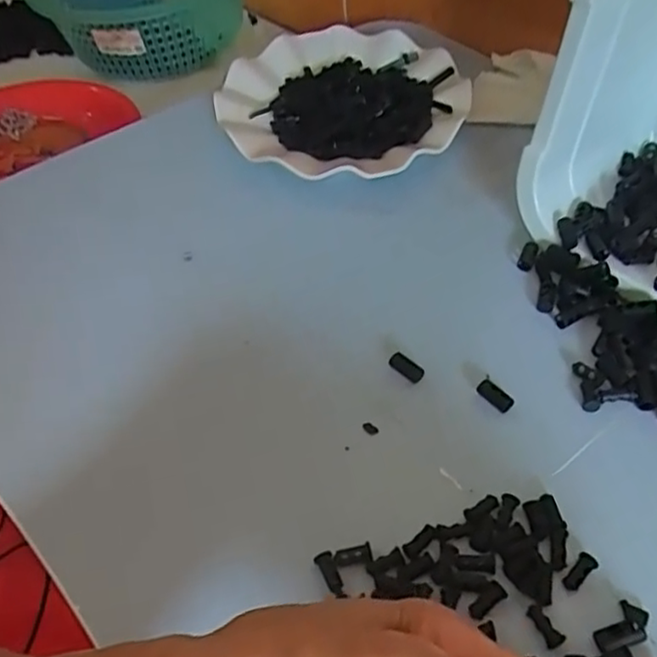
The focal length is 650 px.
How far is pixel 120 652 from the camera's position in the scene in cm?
20.6

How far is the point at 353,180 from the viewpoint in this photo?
0.420m

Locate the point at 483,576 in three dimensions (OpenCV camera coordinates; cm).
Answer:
(6.5, 10.4, 27.1)

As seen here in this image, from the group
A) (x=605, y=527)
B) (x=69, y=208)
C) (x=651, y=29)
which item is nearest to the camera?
(x=605, y=527)

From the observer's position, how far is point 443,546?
0.924ft

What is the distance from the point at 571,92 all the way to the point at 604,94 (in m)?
0.034

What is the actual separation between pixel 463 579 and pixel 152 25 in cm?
55.2

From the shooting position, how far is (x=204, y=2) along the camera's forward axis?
0.621 meters

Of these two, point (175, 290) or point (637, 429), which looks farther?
point (175, 290)

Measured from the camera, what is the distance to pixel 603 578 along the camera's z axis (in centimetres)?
26.8

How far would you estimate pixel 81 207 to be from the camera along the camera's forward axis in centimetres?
47.9

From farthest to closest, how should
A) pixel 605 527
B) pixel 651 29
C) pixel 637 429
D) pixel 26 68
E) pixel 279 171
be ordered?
1. pixel 26 68
2. pixel 279 171
3. pixel 651 29
4. pixel 637 429
5. pixel 605 527

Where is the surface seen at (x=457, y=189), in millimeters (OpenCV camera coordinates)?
(84, -91, 423)

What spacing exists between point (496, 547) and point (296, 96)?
1.143ft

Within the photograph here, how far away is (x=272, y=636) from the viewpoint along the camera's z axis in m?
0.184

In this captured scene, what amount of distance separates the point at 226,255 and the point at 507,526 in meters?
0.275

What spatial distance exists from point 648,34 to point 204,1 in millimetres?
427

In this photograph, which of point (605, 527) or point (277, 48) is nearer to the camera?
point (605, 527)

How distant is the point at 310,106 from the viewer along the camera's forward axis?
0.466m

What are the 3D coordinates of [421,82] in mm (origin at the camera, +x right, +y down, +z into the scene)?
(70, -184, 485)

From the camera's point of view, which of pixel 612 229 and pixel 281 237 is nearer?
pixel 612 229

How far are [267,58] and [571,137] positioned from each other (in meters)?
0.244

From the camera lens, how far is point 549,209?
37.8 cm
